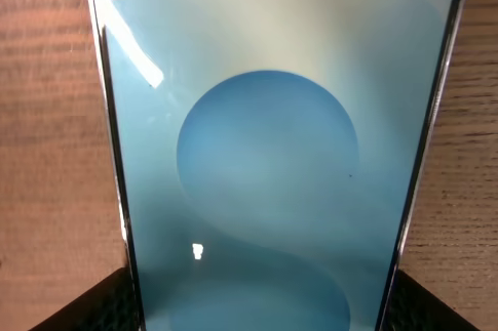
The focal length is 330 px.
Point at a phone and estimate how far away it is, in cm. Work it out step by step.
Location: (273, 80)
Endpoints: (115, 169), (419, 169)
Apparent size = 419 − 115 = 304 px
True size ≈ 7.4 cm
Distance = focal length × true size ÷ apparent size = 330 × 7.4 ÷ 304 = 8.0 cm
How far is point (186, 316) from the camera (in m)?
0.094
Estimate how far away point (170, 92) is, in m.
0.074
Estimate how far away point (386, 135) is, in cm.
7.7
